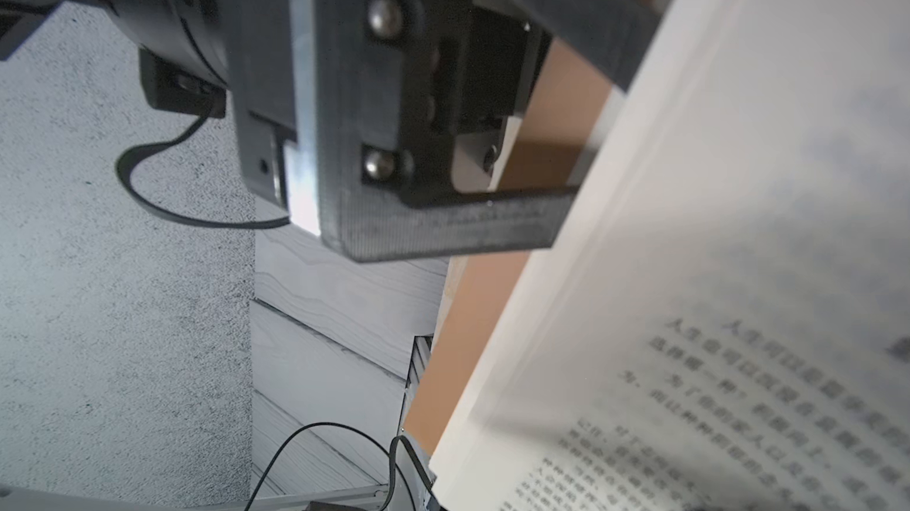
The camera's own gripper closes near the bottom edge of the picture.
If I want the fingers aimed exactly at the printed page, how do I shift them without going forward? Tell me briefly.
Translate 5.0 centimeters to the right and 4.8 centimeters up.

